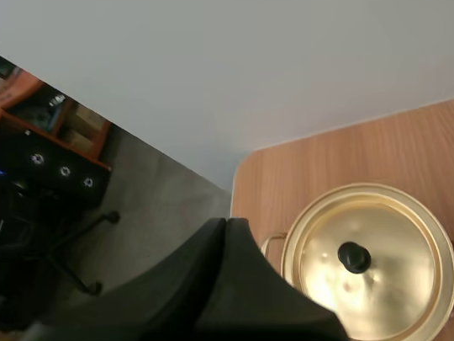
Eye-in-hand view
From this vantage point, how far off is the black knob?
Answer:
Roughly 0.30 m from the viewpoint.
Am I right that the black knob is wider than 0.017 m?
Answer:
yes
